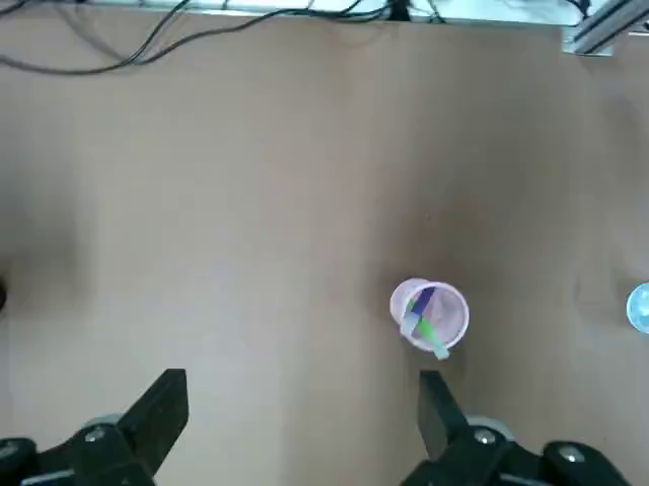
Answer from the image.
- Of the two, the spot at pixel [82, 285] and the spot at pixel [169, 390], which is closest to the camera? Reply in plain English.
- That would be the spot at pixel [169, 390].
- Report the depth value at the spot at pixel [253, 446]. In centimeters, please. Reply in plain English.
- The depth is 60.8 centimetres.
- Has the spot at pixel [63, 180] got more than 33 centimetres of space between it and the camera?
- yes
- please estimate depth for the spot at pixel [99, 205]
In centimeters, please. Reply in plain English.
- Looks like 59.3 centimetres.
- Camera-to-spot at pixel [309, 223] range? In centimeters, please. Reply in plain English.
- The camera is 60.2 centimetres from the spot at pixel [309, 223].
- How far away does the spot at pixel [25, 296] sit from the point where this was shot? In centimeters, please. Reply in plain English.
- About 59.3 centimetres.
